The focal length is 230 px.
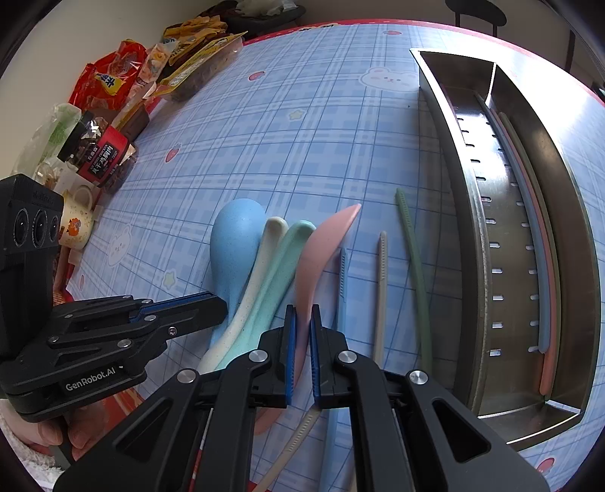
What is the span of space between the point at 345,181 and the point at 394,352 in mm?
113

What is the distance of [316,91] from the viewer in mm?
199

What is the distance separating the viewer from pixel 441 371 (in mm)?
96

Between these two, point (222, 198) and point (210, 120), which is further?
point (210, 120)

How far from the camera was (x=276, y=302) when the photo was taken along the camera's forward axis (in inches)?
5.28

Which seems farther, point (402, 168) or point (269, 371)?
point (402, 168)

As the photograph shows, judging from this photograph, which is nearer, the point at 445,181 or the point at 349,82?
the point at 445,181

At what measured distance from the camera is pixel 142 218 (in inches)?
8.86

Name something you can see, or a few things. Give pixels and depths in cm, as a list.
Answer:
- cream spoon (265, 254): 14.2 cm
- tablecloth (303, 133): 18.1 cm
- green spoon (282, 261): 13.5 cm
- metal tray (461, 235): 10.8 cm
- pink spoon (321, 246): 11.6 cm

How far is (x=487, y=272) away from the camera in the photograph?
0.07 m

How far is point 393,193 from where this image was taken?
13.8 cm

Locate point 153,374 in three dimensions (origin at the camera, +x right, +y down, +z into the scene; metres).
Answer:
(-0.132, 0.108, 0.154)

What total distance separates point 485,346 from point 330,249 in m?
0.09

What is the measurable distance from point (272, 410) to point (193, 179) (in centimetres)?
21.3

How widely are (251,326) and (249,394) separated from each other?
7.3 centimetres

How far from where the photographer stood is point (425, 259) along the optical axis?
0.12 m

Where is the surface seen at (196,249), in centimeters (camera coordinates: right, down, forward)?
(-8.6, -0.2, 17.7)

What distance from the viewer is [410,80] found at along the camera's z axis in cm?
16.7
